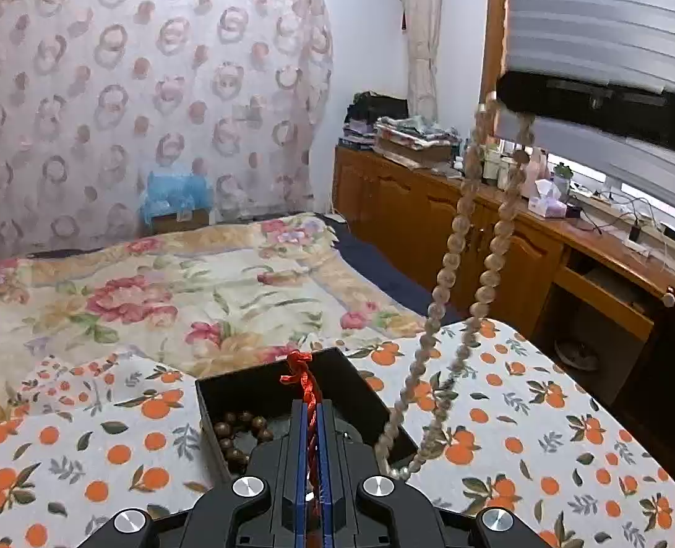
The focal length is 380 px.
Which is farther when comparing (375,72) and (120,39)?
(375,72)

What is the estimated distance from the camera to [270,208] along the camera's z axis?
219.2cm

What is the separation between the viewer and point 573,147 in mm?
1488

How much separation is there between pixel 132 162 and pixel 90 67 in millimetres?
586

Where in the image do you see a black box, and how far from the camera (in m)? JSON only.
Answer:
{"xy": [213, 391], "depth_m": 0.281}

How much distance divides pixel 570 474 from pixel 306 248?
3.874ft

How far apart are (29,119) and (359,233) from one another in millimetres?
1968

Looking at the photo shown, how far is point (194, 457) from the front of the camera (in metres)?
0.267

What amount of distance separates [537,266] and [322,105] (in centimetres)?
152.5

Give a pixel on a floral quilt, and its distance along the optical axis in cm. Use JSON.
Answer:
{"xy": [201, 279], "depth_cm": 110.1}

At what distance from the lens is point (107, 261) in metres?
1.135

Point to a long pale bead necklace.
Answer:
(448, 261)

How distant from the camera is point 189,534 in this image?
56mm

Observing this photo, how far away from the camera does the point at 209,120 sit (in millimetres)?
1854

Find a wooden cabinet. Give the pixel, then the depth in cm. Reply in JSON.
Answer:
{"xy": [436, 218], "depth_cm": 170.5}

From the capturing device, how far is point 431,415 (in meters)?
0.343

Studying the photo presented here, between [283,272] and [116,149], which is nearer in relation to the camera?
[283,272]

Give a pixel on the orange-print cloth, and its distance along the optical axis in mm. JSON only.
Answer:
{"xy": [77, 453], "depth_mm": 241}

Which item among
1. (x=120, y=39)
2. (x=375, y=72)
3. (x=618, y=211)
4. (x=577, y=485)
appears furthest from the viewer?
(x=375, y=72)

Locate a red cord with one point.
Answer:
[303, 369]

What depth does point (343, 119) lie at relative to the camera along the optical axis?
7.367 feet

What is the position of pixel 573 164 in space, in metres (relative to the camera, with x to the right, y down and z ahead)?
(1.129, -0.551, 1.522)

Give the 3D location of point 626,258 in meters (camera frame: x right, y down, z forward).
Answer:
(1.038, -0.091, 1.078)
